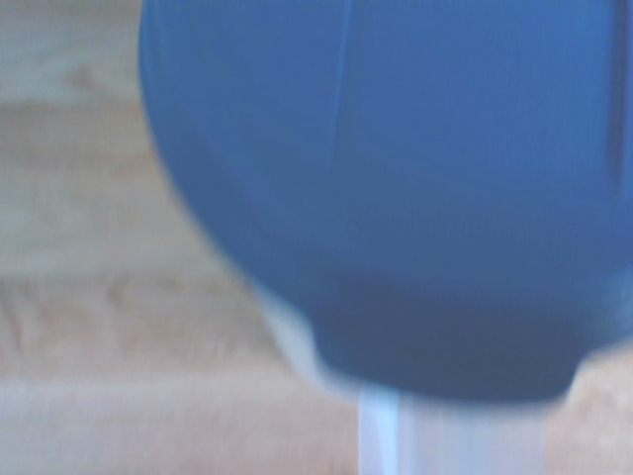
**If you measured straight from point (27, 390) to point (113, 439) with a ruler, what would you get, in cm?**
5

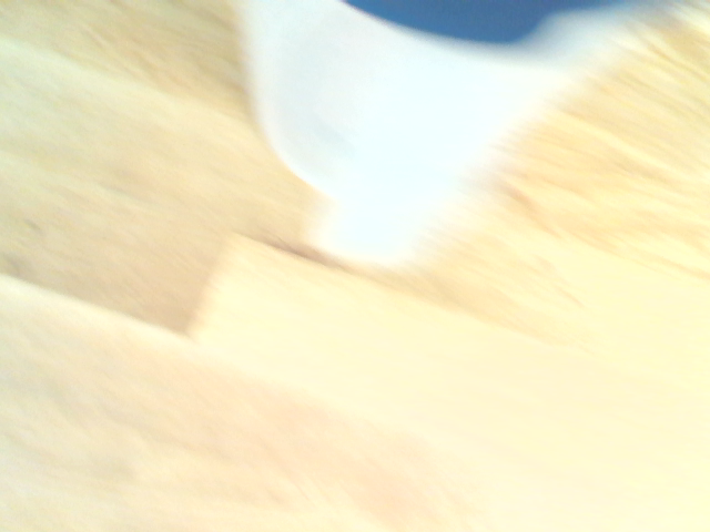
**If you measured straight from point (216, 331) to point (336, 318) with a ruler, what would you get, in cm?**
5

